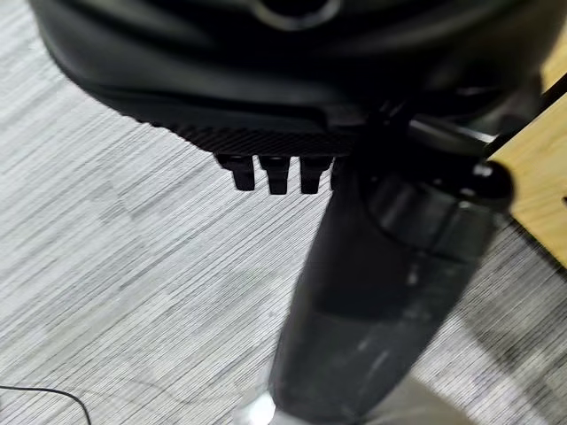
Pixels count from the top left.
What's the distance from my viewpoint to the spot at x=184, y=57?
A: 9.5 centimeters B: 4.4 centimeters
B: 4.4 centimeters
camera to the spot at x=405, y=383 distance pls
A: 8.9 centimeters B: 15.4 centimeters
B: 15.4 centimeters
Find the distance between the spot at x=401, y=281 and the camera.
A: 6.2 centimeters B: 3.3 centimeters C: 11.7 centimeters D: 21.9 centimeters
A: 6.2 centimeters
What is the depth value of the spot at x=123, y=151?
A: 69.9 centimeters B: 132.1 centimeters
A: 69.9 centimeters
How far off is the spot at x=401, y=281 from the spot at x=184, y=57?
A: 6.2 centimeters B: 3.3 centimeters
A: 6.2 centimeters
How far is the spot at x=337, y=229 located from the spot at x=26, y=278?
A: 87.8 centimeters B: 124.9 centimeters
A: 87.8 centimeters
